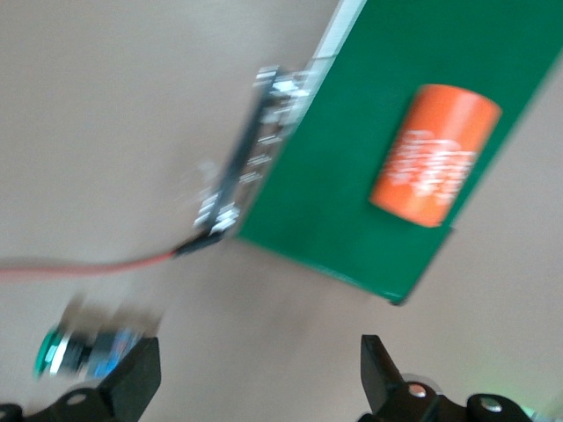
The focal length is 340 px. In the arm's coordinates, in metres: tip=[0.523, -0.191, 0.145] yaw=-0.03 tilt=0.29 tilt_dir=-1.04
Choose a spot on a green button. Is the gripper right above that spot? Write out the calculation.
Green button: pixel (76, 347)
Going straight down, the gripper lands at: (245, 229)
Error right in the image ≈ -0.152 m
Error up in the image ≈ -0.088 m
Image right, in the arm's axes = (cos(yaw), sin(yaw)) = (cos(-0.03), sin(-0.03)) = (1.000, -0.030)
Image up, in the arm's axes = (-sin(yaw), cos(yaw)) = (0.030, 1.000)
Move = error right × image right + error up × image up = -0.152 × (1.000, -0.030) + (-0.088) × (0.030, 1.000) = (-0.155, -0.083) m
New position = tip + move = (0.523, -0.191) + (-0.155, -0.083) = (0.368, -0.274) m
Distance to move = √((-0.155)² + (-0.083)²) = 0.176 m
Lined up (within 0.02 m)? 0.176 ≥ 0.02, so no
